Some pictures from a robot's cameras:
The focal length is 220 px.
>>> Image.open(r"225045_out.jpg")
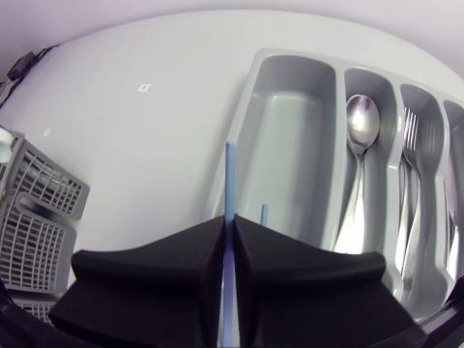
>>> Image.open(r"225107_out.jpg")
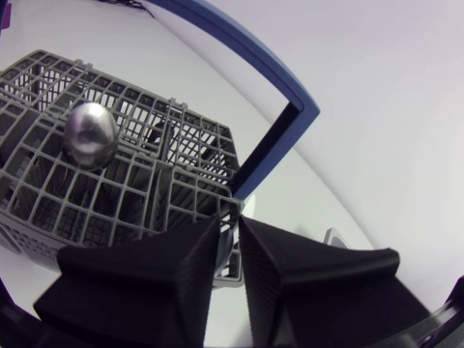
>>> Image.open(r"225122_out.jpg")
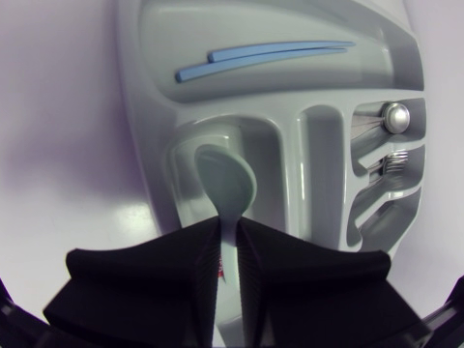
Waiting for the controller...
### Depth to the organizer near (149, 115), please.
84 millimeters.

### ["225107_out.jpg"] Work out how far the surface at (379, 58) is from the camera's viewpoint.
394 millimeters.

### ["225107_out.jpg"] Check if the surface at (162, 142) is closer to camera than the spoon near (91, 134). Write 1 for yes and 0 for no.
0

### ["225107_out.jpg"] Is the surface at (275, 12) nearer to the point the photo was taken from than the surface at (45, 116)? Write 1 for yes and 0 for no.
0

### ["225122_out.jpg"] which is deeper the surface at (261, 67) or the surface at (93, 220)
The surface at (261, 67).

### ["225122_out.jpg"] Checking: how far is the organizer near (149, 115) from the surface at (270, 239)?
66 millimeters.

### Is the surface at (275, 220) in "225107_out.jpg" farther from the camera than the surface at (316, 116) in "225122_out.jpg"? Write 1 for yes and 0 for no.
1

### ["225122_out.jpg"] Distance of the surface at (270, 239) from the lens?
66 millimeters.

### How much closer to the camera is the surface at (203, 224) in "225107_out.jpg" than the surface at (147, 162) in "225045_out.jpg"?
153 millimeters.

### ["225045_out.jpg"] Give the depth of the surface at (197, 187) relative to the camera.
216 millimeters.

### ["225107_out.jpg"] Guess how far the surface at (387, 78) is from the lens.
404 millimeters.

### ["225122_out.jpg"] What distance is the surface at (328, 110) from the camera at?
123 millimeters.

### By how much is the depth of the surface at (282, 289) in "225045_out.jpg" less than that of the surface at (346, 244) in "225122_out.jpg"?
120 millimeters.

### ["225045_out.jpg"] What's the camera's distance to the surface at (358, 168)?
194 millimeters.

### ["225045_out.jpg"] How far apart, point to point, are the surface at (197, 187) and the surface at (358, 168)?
162 millimeters.

